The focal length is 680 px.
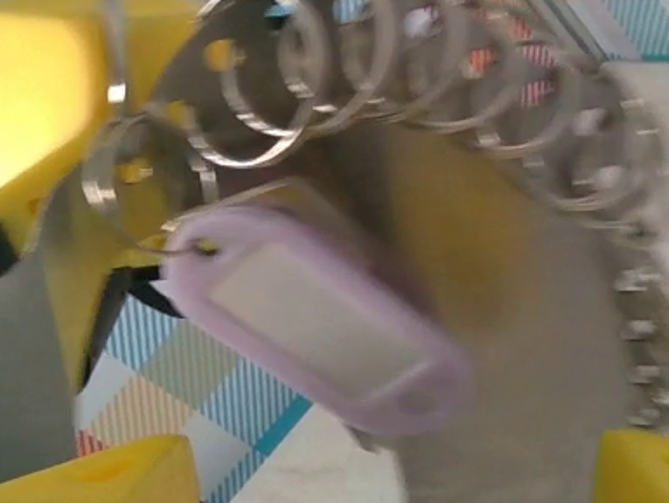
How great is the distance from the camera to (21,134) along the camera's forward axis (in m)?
0.096

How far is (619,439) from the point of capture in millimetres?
84

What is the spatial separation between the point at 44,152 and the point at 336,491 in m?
0.613

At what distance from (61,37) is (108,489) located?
0.183ft

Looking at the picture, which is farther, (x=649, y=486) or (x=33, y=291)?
(x=33, y=291)

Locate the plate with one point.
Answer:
(529, 399)

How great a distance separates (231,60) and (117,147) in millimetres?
19

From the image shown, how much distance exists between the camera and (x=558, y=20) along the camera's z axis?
0.796 meters

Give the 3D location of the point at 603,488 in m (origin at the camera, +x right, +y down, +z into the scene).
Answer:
(0.036, 0.031, 0.089)

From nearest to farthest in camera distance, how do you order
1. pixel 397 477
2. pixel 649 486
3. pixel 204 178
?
pixel 649 486
pixel 204 178
pixel 397 477

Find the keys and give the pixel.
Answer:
(329, 321)

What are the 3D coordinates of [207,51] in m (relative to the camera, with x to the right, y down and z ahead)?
(-0.017, -0.027, 0.092)

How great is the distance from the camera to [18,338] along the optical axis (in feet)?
0.318

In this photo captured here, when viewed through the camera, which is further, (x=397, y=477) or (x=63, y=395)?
(x=397, y=477)

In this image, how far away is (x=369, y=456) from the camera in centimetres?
65.3

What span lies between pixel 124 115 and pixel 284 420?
0.801 metres

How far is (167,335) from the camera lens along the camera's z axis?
785 mm

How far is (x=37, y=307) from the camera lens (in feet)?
0.320

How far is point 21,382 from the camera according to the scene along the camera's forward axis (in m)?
0.097
